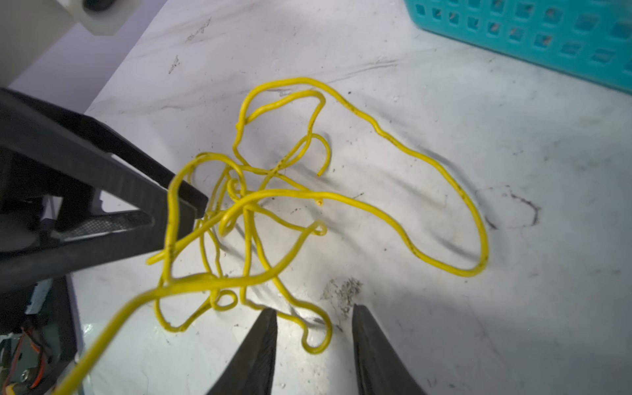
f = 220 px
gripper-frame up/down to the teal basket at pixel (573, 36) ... 10 centimeters up.
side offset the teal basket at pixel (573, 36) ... 11 centimeters right.
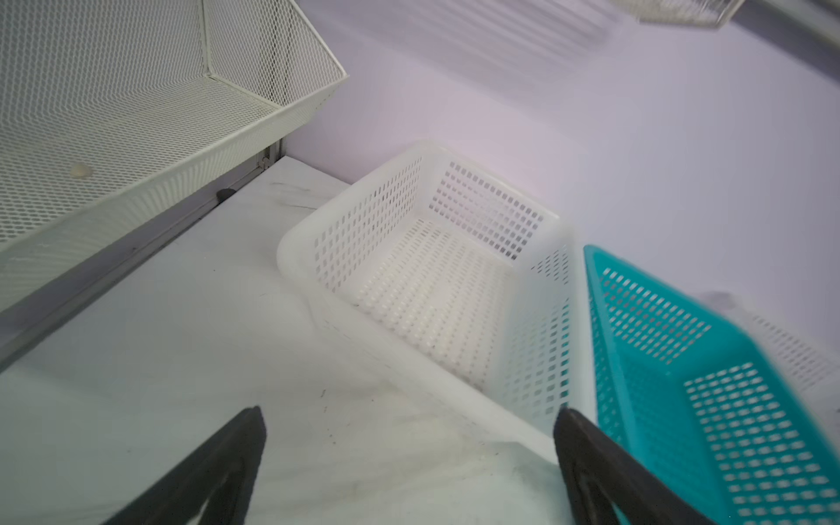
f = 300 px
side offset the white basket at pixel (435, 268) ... 4 centimeters right.
